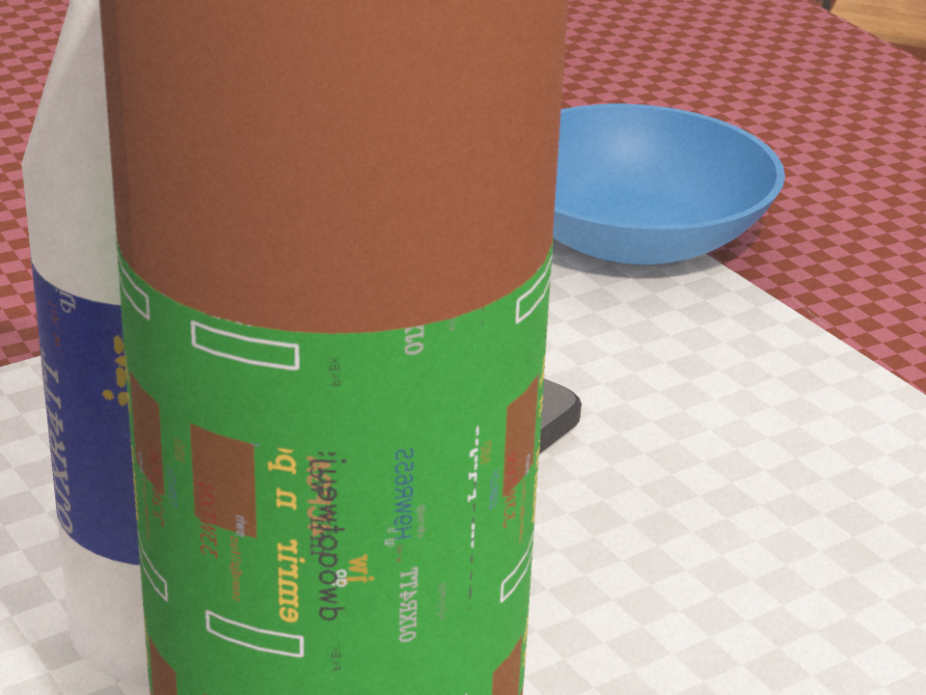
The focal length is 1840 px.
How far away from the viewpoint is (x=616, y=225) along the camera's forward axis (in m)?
0.65

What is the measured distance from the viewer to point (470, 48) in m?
0.32

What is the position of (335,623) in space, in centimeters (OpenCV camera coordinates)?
(-2.6, 5.5, 37.0)

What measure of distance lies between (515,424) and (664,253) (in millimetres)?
302

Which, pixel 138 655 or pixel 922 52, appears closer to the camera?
pixel 138 655

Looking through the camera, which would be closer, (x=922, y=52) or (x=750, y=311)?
(x=750, y=311)

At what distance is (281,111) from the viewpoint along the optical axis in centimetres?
31.3

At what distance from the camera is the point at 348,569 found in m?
0.36

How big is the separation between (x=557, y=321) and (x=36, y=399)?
182mm

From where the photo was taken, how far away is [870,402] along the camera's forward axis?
24.04 inches

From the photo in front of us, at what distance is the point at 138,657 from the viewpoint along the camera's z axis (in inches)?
18.72

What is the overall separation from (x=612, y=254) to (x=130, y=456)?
26.8cm

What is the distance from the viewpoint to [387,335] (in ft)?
1.10

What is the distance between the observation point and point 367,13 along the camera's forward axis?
304mm

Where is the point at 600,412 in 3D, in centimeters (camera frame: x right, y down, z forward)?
(4.5, 2.1, 60.0)

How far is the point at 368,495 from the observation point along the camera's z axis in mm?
355

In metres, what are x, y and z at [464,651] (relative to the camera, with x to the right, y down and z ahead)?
(0.000, 0.064, 0.387)

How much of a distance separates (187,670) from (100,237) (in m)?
0.10

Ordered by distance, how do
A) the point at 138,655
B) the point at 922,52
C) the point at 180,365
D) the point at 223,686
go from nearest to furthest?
the point at 180,365
the point at 223,686
the point at 138,655
the point at 922,52

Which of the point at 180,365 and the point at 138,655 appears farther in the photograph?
the point at 138,655

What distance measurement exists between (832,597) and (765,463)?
0.218 feet

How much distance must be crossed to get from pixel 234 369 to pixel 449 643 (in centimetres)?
8.1

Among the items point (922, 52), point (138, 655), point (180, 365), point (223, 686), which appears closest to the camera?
point (180, 365)
